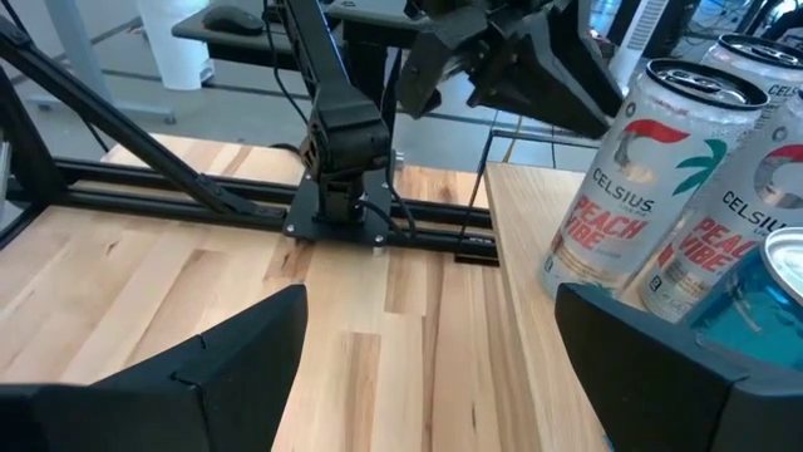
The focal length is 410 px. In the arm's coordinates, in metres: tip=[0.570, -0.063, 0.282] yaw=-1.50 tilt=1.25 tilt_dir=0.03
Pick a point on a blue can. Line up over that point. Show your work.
Blue can: at (745, 318)
Spot straight below the gripper: below the image
Offset right in the image ≈ 0.117 m
Offset up in the image ≈ 0.018 m
Image right, in the arm's axes = (cos(yaw), sin(yaw)) = (cos(-1.50), sin(-1.50)) = (0.071, -0.997)
Image up, in the arm's axes = (-sin(yaw), cos(yaw)) = (0.997, 0.071)
Move = offset right * image right + offset up * image up = 0.117 * (0.071, -0.997) + 0.018 * (0.997, 0.071) = (0.026, -0.115) m
Goal = tip + move = (0.570, -0.063) + (0.026, -0.115) = (0.596, -0.178) m
Length of the move = sqrt(0.026^2 + (-0.115)^2) = 0.118 m
Lined up already (within 0.02 m)? 0.118 >= 0.02, so no
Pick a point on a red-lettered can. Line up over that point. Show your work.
Red-lettered can: at (750, 206)
Spot straight below the gripper: below the image
Offset right in the image ≈ 0.182 m
Offset up in the image ≈ 0.101 m
Image right, in the arm's axes = (cos(yaw), sin(yaw)) = (cos(-1.50), sin(-1.50)) = (0.071, -0.997)
Image up, in the arm's axes = (-sin(yaw), cos(yaw)) = (0.997, 0.071)
Move = offset right * image right + offset up * image up = 0.182 * (0.071, -0.997) + 0.101 * (0.997, 0.071) = (0.114, -0.174) m
Goal = tip + move = (0.570, -0.063) + (0.114, -0.174) = (0.684, -0.237) m
Length of the move = sqrt(0.114^2 + (-0.174)^2) = 0.208 m
Lined up already (within 0.02 m)? 0.208 >= 0.02, so no
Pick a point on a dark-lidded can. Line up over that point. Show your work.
Dark-lidded can: at (690, 112)
Spot straight below the gripper: below the image
Offset right in the image ≈ 0.120 m
Offset up in the image ≈ 0.102 m
Image right, in the arm's axes = (cos(yaw), sin(yaw)) = (cos(-1.50), sin(-1.50)) = (0.071, -0.997)
Image up, in the arm's axes = (-sin(yaw), cos(yaw)) = (0.997, 0.071)
Move = offset right * image right + offset up * image up = 0.120 * (0.071, -0.997) + 0.102 * (0.997, 0.071) = (0.110, -0.112) m
Goal = tip + move = (0.570, -0.063) + (0.110, -0.112) = (0.680, -0.175) m
Length of the move = sqrt(0.110^2 + (-0.112)^2) = 0.157 m
Lined up already (within 0.02 m)? 0.157 >= 0.02, so no
